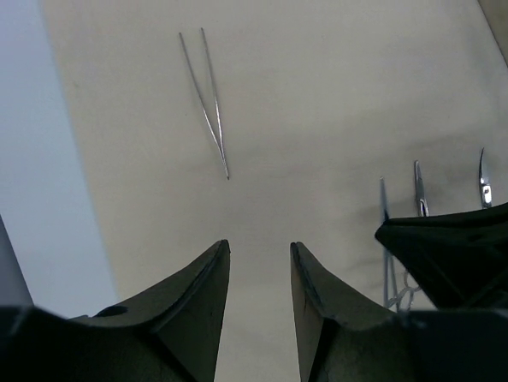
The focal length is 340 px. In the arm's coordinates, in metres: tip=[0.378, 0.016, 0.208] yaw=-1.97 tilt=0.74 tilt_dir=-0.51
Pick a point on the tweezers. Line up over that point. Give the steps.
Tweezers: pixel (217, 139)
Spot straight below the gripper: (250, 198)
Error right in the image ≈ -0.032 m
Error up in the image ≈ 0.057 m
Image right, in the arm's axes = (cos(yaw), sin(yaw)) = (cos(-1.97), sin(-1.97)) = (-0.389, -0.921)
Image up, in the arm's axes = (-sin(yaw), cos(yaw)) = (0.921, -0.389)
Move = error right × image right + error up × image up = -0.032 × (-0.389, -0.921) + 0.057 × (0.921, -0.389) = (0.065, 0.007) m
Goal = tip + move = (0.378, 0.016) + (0.065, 0.007) = (0.443, 0.023) m
Length of the move = √(0.065² + 0.007²) = 0.065 m
Lined up already (within 0.02 m)? 0.065 ≥ 0.02, so no
